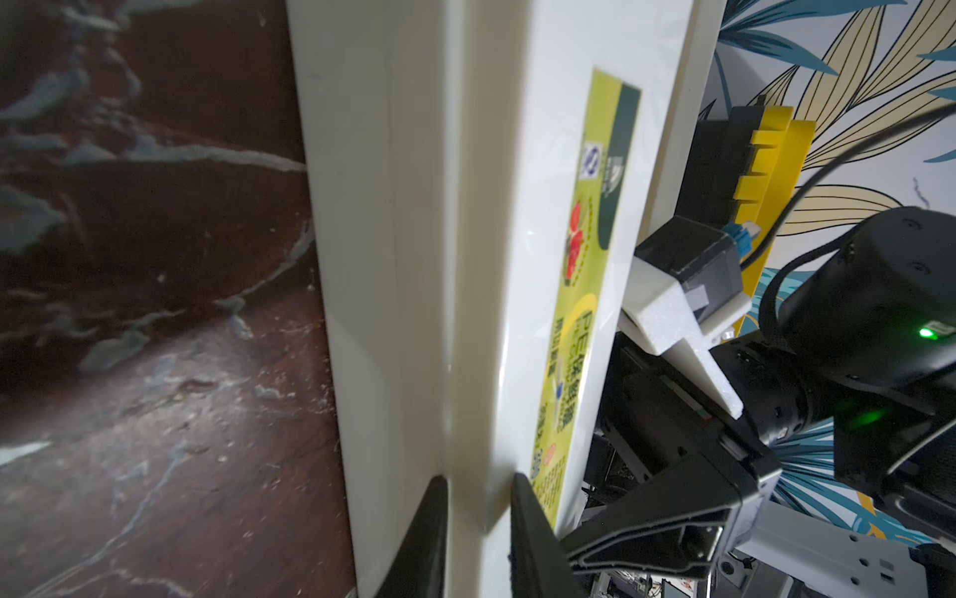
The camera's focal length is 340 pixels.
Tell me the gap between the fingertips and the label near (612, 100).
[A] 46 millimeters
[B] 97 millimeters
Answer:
[B] 97 millimeters
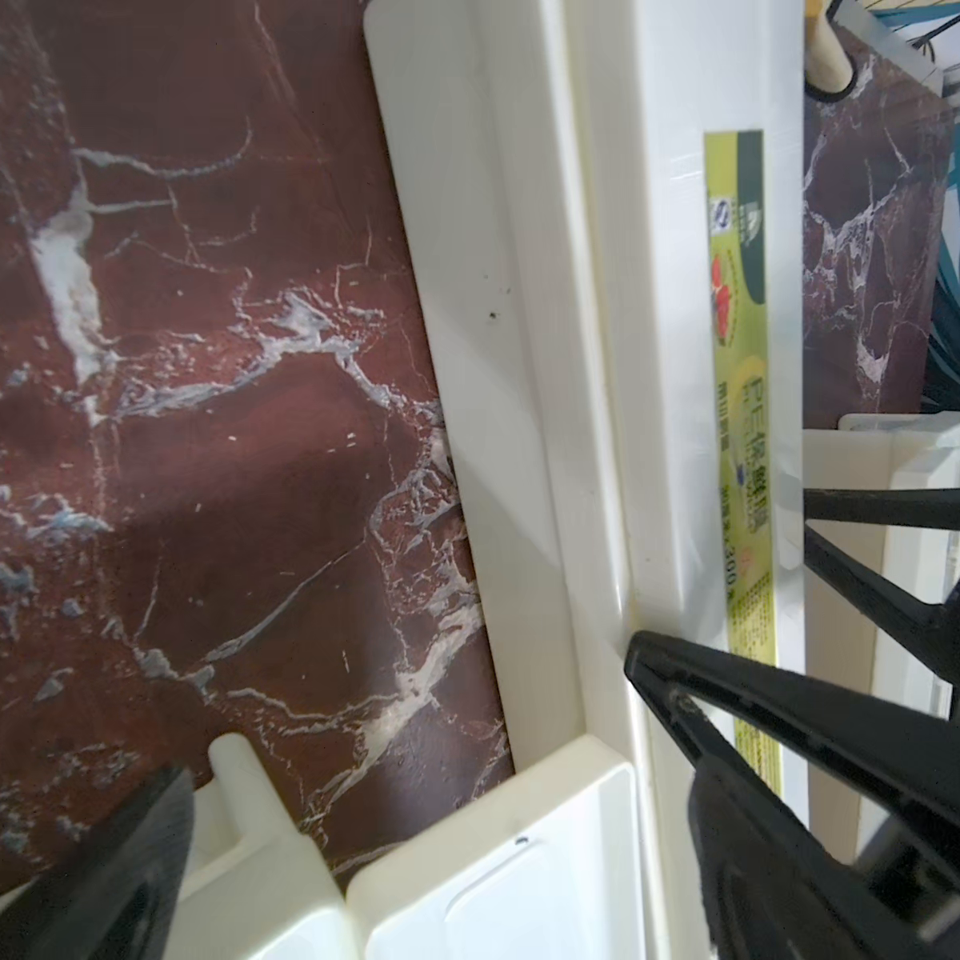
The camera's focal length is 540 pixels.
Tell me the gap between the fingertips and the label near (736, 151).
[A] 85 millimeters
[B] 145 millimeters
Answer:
[B] 145 millimeters
